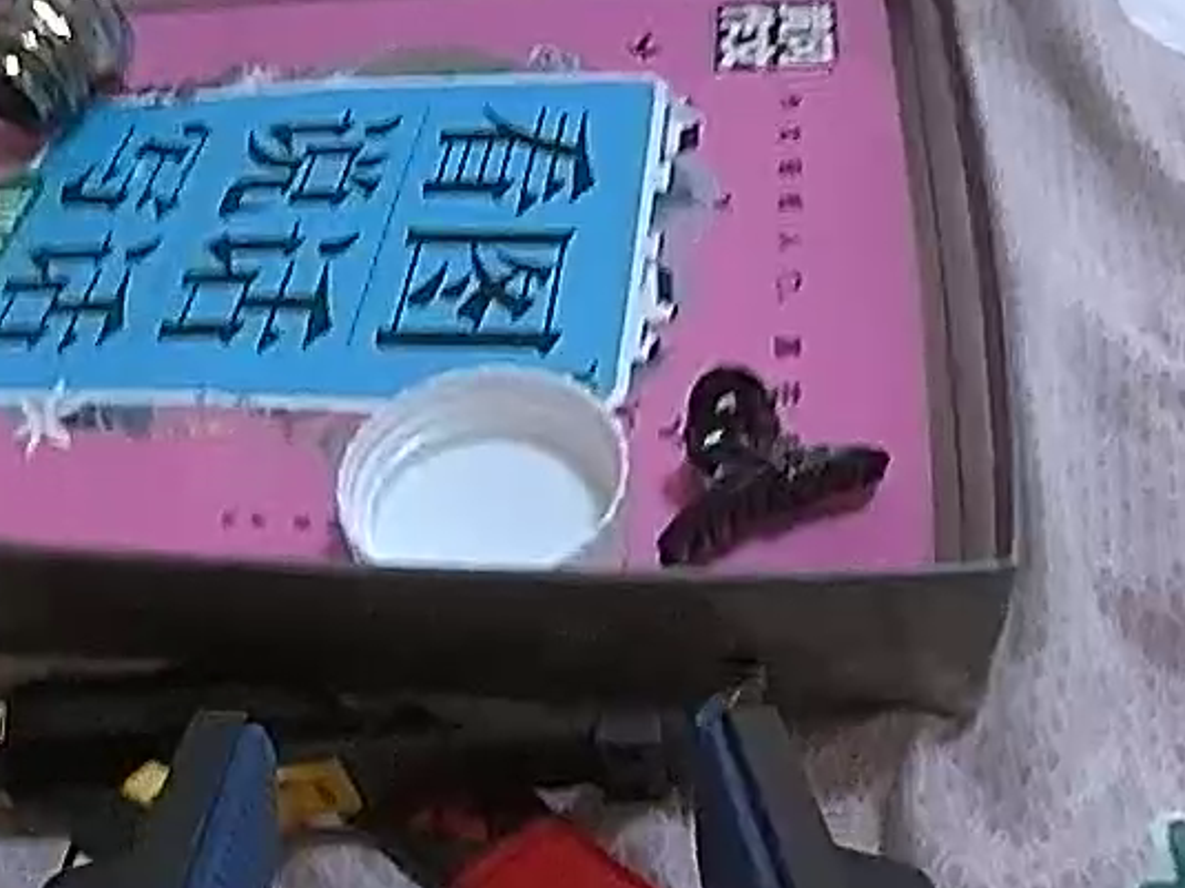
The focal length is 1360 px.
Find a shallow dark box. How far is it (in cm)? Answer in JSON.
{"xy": [286, 607], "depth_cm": 21.7}
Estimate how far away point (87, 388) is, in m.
0.287
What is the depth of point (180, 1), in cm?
39.8
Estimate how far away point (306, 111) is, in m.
0.347
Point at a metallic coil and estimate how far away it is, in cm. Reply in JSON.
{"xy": [54, 32], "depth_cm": 34.7}
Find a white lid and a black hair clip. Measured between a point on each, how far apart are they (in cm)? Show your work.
White lid: at (486, 470), depth ≈ 24.0 cm
Black hair clip: at (767, 477), depth ≈ 22.6 cm
Gap in the image plane ≈ 4.7 cm
Depth gap = 24.0 - 22.6 = 1.4 cm
Total distance = √(gap in the image plane² + depth gap²) = √(4.7² + 1.4²) = 4.9 cm
